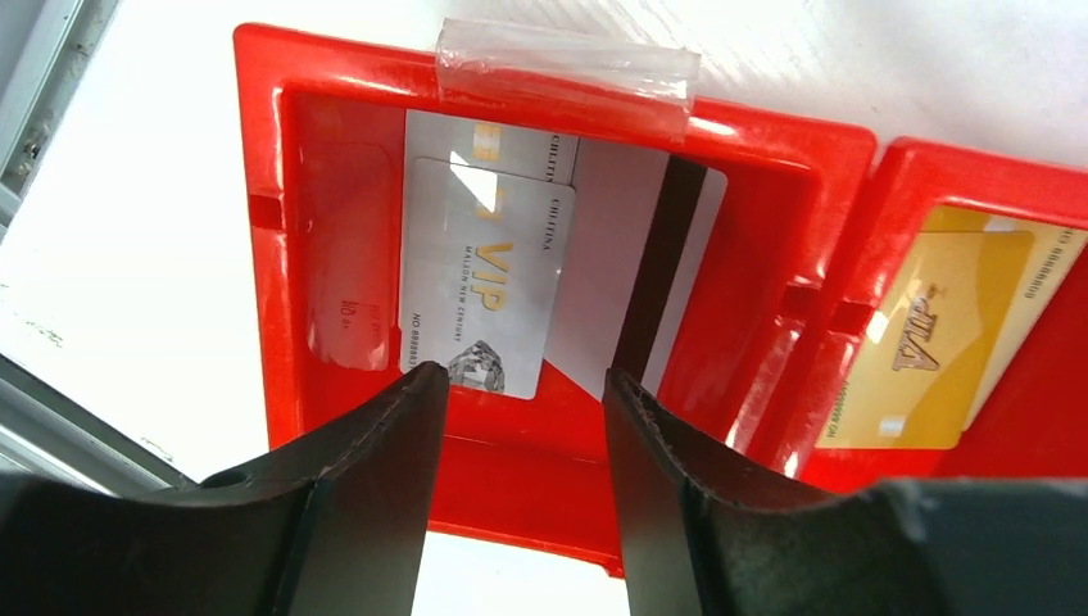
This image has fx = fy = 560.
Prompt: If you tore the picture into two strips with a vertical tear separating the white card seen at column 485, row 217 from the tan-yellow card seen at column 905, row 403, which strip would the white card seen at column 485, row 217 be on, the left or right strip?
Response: left

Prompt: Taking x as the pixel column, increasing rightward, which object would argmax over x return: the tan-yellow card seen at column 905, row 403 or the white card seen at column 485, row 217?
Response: the tan-yellow card

